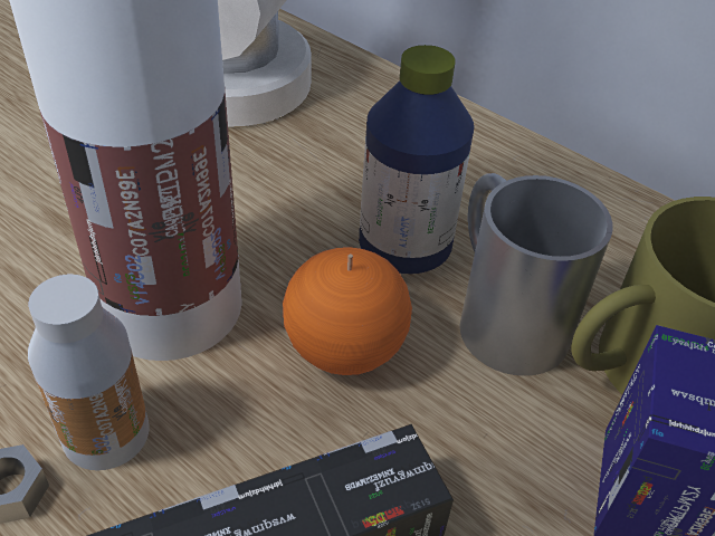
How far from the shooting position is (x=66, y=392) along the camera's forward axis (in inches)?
14.52

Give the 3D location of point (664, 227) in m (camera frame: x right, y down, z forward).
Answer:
(0.171, -0.023, 0.457)

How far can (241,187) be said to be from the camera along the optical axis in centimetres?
58.1

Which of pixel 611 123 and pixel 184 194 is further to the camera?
pixel 611 123

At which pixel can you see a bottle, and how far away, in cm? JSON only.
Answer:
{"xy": [416, 164], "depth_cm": 46.4}

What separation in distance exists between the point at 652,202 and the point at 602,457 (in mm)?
228

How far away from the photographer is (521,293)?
428 mm

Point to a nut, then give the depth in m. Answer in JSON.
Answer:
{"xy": [0, 469], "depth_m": 0.407}

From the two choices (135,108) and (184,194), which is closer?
(135,108)

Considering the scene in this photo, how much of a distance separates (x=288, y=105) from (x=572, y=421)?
0.329m

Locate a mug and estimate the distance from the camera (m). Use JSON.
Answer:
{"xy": [711, 265], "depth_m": 0.481}

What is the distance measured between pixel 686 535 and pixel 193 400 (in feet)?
0.851

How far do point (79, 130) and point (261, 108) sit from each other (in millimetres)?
277

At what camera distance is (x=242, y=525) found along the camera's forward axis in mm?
361

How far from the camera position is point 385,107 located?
0.466m

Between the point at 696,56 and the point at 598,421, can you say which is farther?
the point at 696,56

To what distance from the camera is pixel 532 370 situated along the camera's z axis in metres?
0.472

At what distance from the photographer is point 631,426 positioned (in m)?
0.383

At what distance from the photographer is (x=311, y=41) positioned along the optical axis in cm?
72.5

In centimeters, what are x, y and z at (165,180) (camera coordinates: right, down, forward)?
(-9.0, -4.1, 37.8)
